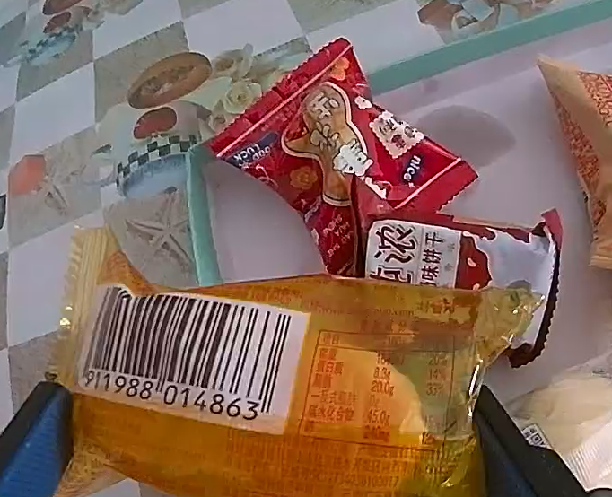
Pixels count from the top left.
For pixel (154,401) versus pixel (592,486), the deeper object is pixel (592,486).
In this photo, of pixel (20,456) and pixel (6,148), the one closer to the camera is pixel (20,456).
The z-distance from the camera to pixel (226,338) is 101 mm.
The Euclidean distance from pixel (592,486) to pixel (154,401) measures 113 mm.
